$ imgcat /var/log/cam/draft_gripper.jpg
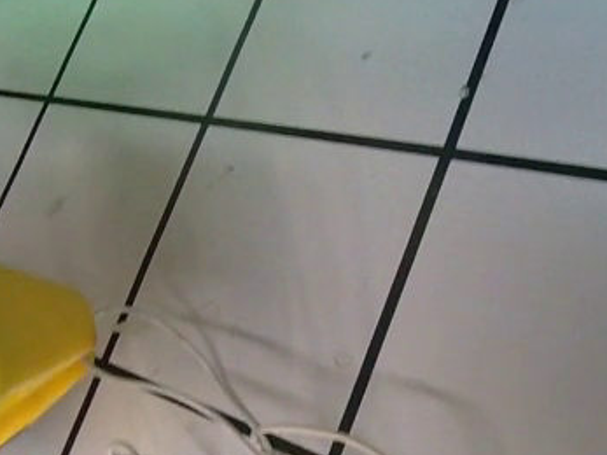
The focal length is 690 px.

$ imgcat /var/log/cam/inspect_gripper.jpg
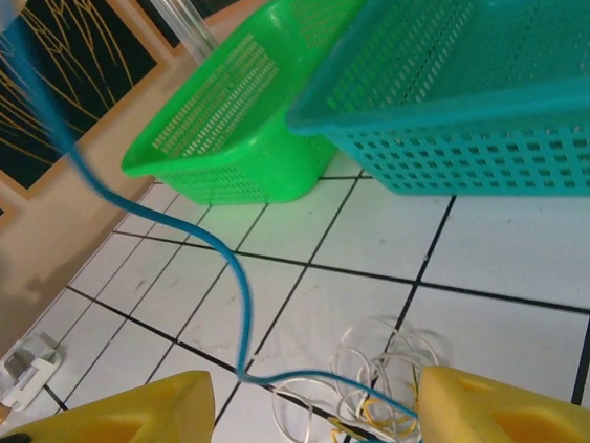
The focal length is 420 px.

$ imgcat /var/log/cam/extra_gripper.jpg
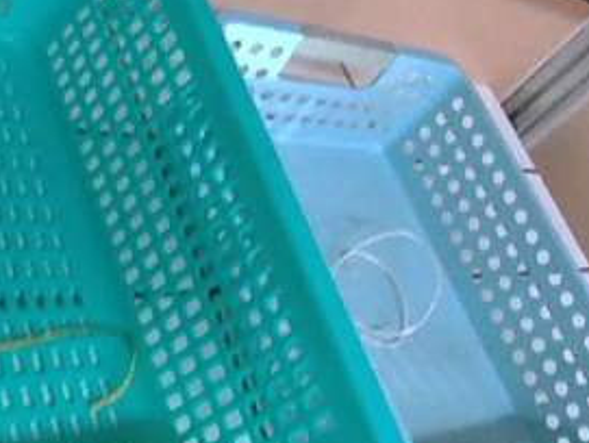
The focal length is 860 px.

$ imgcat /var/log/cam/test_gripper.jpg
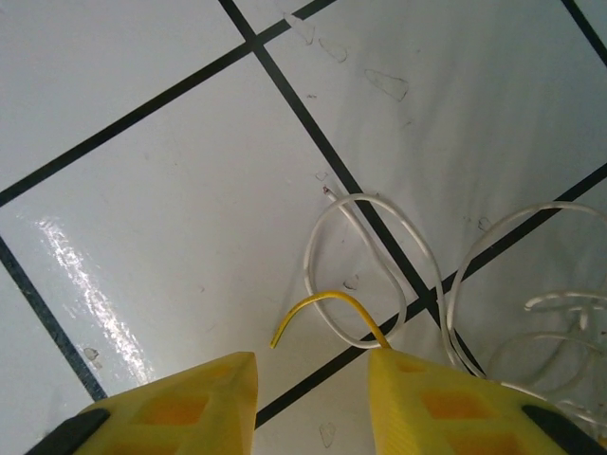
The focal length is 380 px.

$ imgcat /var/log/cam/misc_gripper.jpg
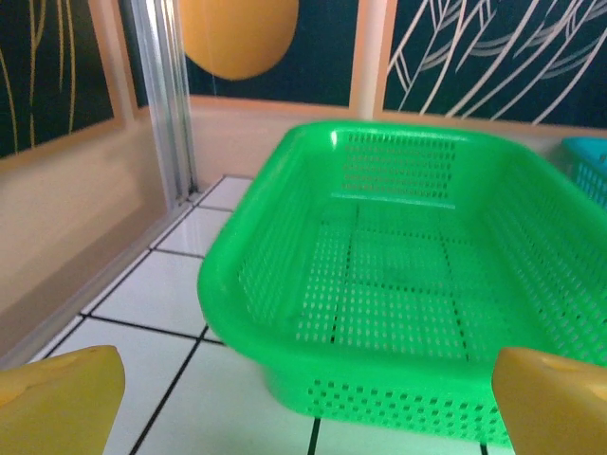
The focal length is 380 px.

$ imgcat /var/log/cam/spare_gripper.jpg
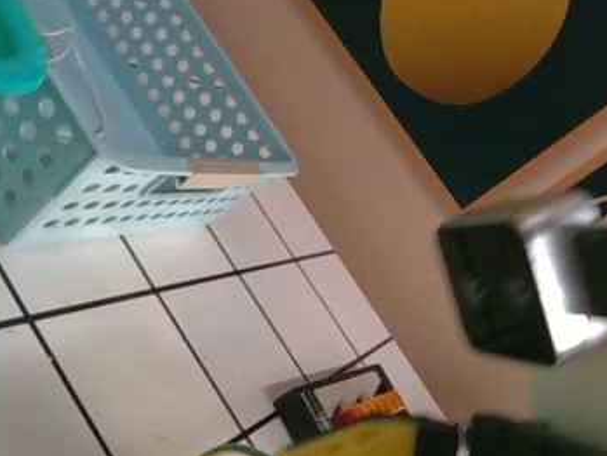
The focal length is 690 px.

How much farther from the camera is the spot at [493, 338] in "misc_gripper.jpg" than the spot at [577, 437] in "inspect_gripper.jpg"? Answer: 9.0 inches
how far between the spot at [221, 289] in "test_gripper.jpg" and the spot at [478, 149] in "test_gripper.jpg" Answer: 3.8 inches
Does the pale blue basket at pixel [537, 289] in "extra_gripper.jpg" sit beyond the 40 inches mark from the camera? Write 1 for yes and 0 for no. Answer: 0
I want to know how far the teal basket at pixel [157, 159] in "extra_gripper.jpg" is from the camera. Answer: 15.4 inches
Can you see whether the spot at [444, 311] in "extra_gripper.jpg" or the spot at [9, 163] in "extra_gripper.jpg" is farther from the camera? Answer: the spot at [444, 311] in "extra_gripper.jpg"
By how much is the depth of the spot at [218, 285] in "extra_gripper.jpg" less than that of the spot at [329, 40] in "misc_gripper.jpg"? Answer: 3.1 inches
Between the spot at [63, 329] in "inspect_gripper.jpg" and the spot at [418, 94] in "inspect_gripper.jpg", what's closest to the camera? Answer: the spot at [418, 94] in "inspect_gripper.jpg"
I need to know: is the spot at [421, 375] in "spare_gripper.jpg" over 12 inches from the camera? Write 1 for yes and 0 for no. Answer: 1
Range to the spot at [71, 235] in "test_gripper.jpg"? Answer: 4.5 inches
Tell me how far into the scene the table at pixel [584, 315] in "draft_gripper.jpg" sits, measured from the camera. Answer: 6.9 inches
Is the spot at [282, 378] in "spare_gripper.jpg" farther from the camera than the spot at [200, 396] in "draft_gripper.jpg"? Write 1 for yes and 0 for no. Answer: 1
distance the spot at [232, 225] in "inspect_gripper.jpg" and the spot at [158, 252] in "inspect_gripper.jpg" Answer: 4.5 inches
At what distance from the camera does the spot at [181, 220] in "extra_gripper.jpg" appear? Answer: 14.8 inches
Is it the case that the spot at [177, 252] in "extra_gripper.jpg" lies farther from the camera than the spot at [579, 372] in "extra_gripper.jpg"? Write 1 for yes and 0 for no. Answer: 0
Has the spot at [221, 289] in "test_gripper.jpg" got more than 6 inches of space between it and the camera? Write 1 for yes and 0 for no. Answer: 0
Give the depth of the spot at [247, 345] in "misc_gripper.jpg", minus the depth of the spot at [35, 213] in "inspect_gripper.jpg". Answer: -18.2 inches
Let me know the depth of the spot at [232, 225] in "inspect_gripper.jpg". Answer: 17.7 inches
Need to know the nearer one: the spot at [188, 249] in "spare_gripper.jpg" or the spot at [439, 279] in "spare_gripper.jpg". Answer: the spot at [188, 249] in "spare_gripper.jpg"
